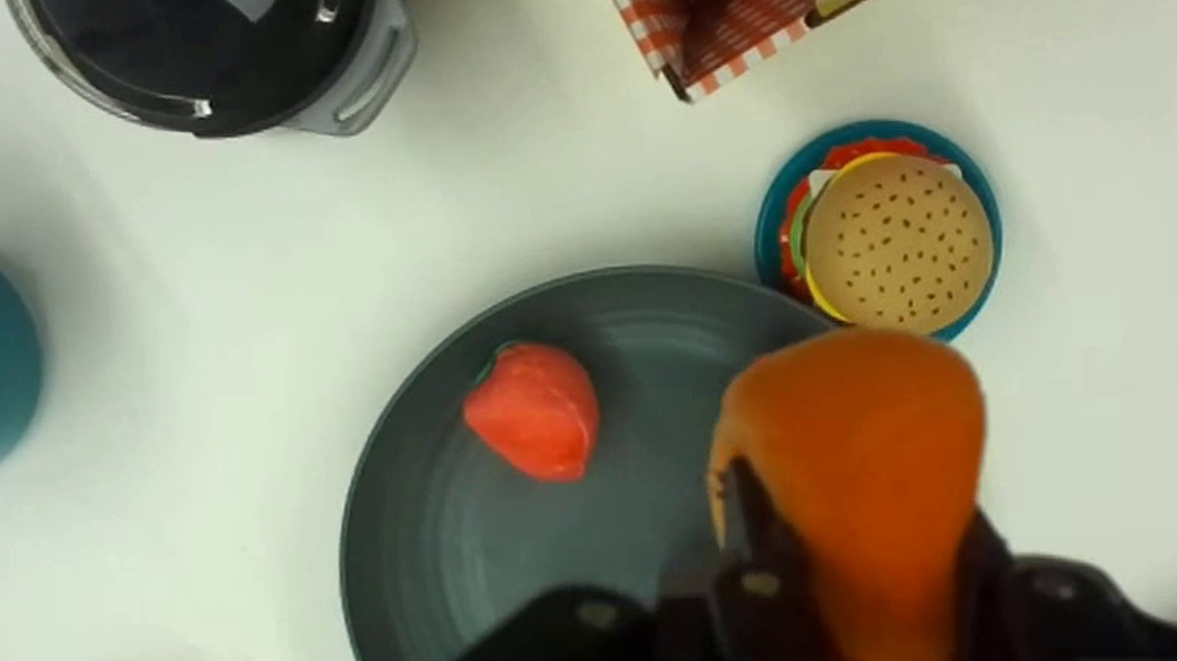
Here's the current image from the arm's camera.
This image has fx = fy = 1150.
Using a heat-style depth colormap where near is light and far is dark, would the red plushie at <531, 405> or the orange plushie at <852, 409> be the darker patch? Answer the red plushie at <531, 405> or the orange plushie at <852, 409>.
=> the red plushie
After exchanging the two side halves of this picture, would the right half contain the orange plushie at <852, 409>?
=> no
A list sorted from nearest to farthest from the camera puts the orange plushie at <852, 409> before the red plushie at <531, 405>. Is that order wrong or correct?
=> correct
